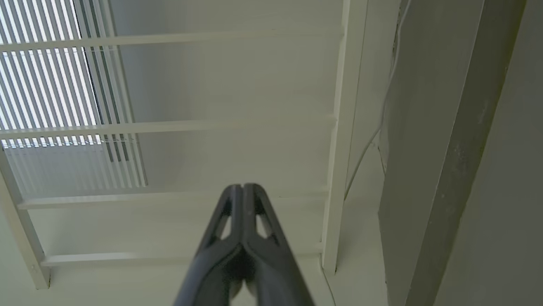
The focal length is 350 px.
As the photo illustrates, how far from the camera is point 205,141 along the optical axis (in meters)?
1.02

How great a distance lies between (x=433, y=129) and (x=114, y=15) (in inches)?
31.46

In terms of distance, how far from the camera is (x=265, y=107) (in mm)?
1012

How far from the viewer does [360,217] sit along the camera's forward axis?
41.41 inches

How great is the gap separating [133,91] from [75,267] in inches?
21.57

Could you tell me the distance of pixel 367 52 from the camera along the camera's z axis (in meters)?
0.94

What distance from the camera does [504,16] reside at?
59.4cm

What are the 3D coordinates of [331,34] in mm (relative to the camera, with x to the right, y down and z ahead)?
(118, -235, 715)

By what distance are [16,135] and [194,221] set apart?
513 millimetres

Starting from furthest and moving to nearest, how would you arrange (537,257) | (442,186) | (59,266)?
(59,266)
(442,186)
(537,257)

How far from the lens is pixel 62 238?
0.95m

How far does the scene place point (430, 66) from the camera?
2.460ft

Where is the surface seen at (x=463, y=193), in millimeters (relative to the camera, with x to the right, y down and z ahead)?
(393, 84, 746)

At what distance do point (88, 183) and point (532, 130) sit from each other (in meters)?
1.11

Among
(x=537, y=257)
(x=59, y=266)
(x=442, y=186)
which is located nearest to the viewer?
(x=537, y=257)

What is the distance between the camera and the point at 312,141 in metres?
1.05

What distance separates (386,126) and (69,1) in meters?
0.85

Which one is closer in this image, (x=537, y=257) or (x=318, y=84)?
(x=537, y=257)

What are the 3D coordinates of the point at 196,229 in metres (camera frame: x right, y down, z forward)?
(-0.222, 0.229, 0.996)

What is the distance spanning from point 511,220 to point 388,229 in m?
0.37

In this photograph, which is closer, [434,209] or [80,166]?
[434,209]

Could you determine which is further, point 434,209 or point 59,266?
point 59,266

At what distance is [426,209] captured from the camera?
781mm
